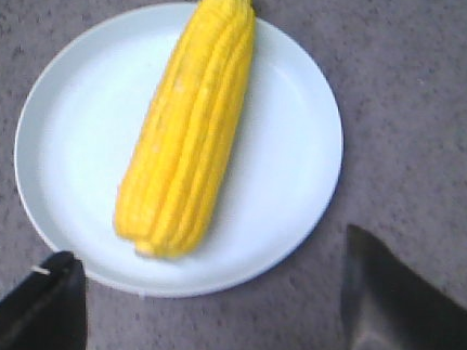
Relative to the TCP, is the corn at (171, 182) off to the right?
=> nope
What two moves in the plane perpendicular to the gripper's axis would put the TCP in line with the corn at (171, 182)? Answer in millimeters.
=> 21 mm to the left / 42 mm down
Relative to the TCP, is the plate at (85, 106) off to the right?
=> nope
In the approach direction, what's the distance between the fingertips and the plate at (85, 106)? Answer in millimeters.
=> 220 mm
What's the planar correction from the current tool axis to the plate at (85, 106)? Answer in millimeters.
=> 80 mm to the left / 26 mm down
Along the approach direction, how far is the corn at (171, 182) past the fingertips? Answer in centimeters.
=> 14.2 cm
